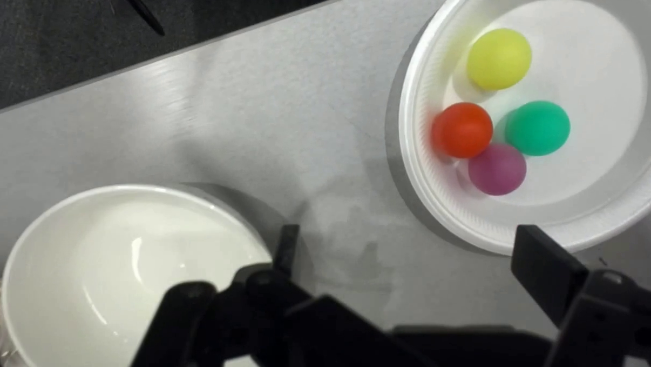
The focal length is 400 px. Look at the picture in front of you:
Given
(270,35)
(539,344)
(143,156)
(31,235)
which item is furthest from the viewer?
(143,156)

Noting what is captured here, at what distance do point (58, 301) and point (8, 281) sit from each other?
45mm

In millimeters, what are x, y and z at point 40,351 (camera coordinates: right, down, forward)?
(-194, 114, 270)

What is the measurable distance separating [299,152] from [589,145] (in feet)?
0.742

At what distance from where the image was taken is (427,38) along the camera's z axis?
0.263 metres

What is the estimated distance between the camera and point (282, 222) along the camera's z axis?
0.321 m

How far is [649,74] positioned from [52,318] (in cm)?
46.4

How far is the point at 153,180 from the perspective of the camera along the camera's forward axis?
307 mm

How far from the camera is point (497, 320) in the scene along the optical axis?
0.355 metres

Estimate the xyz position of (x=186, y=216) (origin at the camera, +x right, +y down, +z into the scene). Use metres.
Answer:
(-0.104, 0.025, 0.298)

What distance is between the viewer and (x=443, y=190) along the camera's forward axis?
0.301 metres

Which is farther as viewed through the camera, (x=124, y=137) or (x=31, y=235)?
(x=124, y=137)

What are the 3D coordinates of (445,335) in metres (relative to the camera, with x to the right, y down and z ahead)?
(0.029, 0.036, 0.094)

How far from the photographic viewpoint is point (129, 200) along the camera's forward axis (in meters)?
0.275

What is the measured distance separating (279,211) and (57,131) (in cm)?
17.3

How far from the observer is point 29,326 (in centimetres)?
26.6

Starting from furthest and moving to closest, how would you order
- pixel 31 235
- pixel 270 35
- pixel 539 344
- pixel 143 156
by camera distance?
pixel 143 156
pixel 270 35
pixel 31 235
pixel 539 344

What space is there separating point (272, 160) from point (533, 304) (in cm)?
26.3

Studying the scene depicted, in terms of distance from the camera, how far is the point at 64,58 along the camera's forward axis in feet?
3.310

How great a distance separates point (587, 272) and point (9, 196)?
371 mm

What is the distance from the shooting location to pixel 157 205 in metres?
0.290

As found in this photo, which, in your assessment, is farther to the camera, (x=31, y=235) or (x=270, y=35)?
(x=270, y=35)
